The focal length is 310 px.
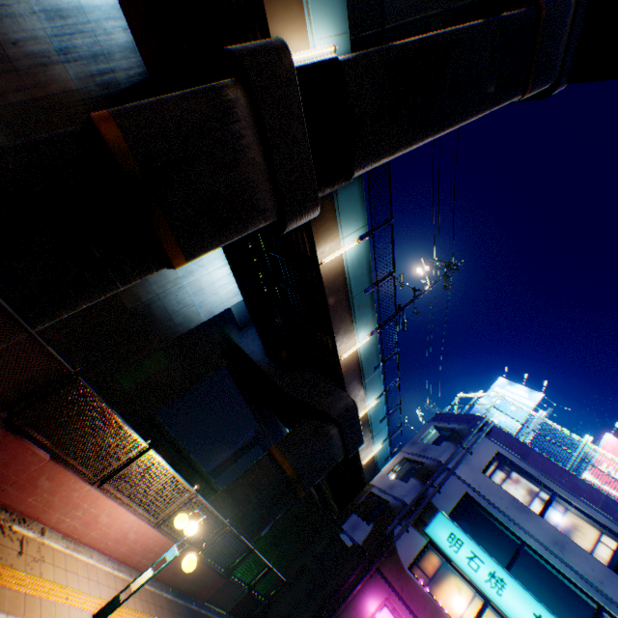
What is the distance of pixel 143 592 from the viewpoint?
791cm

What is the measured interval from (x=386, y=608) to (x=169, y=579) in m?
9.52

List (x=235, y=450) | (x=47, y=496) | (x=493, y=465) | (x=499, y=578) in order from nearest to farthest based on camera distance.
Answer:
(x=47, y=496) < (x=499, y=578) < (x=493, y=465) < (x=235, y=450)

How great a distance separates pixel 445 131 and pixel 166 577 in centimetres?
1748

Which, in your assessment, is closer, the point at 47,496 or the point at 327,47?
the point at 47,496

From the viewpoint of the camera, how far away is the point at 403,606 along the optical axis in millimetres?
12891

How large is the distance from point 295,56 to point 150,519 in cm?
1223

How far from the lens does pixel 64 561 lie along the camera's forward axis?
608 centimetres

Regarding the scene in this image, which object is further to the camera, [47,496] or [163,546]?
[163,546]

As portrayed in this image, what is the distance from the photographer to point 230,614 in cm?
1238

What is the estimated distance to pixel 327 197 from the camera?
1024cm

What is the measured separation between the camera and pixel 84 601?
593 cm

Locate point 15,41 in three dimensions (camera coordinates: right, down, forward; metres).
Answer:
(-10.04, -9.18, 10.59)

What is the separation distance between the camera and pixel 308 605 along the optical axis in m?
13.6

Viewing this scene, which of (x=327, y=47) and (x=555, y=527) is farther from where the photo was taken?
(x=555, y=527)

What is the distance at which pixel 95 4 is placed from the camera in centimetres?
1137

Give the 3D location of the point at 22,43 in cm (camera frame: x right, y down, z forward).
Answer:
(-992, -918, 1070)

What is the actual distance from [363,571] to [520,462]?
967 cm

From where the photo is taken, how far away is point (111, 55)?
1215cm

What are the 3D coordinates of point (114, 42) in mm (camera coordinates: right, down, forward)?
(-7591, -10416, 12055)

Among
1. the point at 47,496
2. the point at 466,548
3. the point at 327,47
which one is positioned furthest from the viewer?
the point at 466,548

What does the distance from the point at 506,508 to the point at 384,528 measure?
586 centimetres

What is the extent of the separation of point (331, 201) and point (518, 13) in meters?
10.4
